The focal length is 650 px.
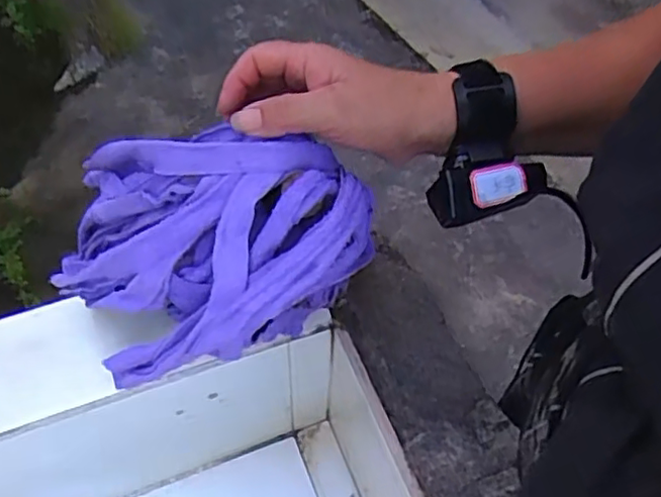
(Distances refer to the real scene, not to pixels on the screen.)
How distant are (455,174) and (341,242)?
8.0 cm

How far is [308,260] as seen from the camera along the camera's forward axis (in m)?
0.373

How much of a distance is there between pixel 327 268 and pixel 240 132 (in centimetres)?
9.5

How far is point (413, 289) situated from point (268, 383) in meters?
0.155

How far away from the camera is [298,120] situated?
1.214ft

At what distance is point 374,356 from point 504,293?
3.323 feet

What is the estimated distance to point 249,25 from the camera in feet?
6.295

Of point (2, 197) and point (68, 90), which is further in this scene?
point (68, 90)

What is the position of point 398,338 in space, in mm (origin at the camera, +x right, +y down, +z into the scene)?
(58, 77, 552)

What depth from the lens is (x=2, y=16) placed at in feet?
5.545

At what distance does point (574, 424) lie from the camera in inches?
13.36

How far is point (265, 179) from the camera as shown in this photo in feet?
1.250

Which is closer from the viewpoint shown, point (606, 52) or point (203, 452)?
point (606, 52)

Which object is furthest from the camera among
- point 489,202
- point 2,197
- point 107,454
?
point 2,197

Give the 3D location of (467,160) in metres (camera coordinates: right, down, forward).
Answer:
(0.083, -0.053, 0.394)

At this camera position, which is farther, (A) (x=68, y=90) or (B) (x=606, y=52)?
(A) (x=68, y=90)

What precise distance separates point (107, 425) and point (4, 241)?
1.234m

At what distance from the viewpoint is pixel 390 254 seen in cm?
61.4

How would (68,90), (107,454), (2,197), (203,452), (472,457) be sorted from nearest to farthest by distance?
(472,457) → (107,454) → (203,452) → (2,197) → (68,90)

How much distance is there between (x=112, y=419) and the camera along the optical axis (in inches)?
20.36

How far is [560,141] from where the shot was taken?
40.6cm

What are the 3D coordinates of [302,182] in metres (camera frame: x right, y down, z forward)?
(-0.016, -0.038, 0.370)

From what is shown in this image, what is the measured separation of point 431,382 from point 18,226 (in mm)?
1401
